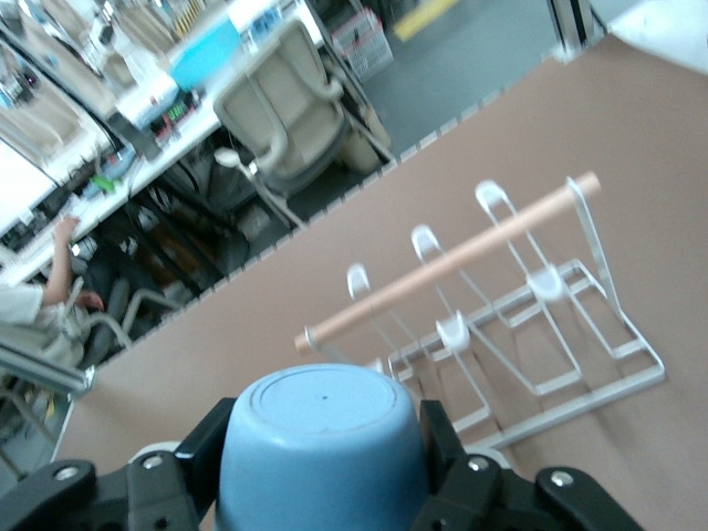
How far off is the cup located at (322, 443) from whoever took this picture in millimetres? 106
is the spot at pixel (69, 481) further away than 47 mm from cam Yes
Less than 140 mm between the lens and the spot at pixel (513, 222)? No
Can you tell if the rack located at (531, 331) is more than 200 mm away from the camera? Yes
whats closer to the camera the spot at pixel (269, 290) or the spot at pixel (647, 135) spot at pixel (647, 135)
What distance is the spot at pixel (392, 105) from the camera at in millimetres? 2511
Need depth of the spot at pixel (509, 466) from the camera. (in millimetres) 353
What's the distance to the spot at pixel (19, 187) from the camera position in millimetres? 2160
